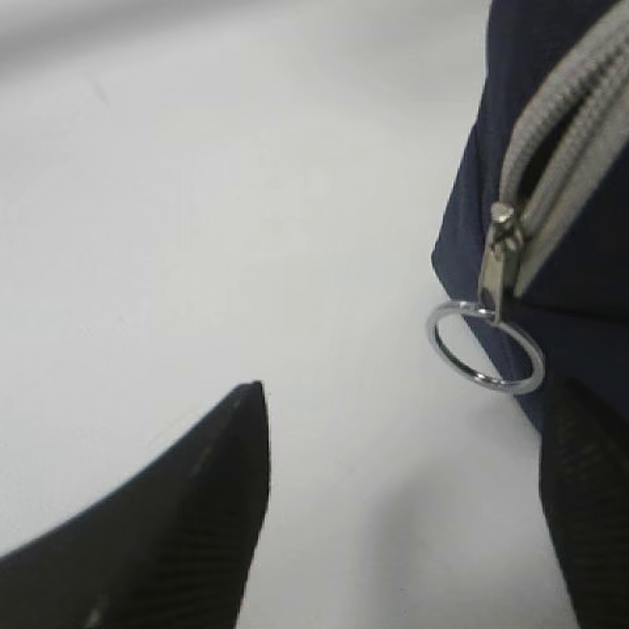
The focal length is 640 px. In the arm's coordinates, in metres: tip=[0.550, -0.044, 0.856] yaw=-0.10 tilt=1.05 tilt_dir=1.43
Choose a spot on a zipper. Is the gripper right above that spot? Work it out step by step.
Zipper: at (615, 72)
Going straight down, the gripper lands at: (377, 552)
Offset right in the image: about 0.028 m
Offset up in the image: about 0.034 m
Image right, in the arm's axes = (cos(yaw), sin(yaw)) = (cos(-0.10), sin(-0.10)) = (0.995, -0.100)
Image up, in the arm's axes = (-sin(yaw), cos(yaw)) = (0.100, 0.995)
Move = offset right * image right + offset up * image up = 0.028 * (0.995, -0.100) + 0.034 * (0.100, 0.995) = (0.031, 0.031) m
Target = tip + move = (0.550, -0.044) + (0.031, 0.031) = (0.581, -0.013) m
Distance to move = sqrt(0.031^2 + 0.031^2) = 0.044 m
Lined up (within 0.02 m)? 0.044 >= 0.02, so no
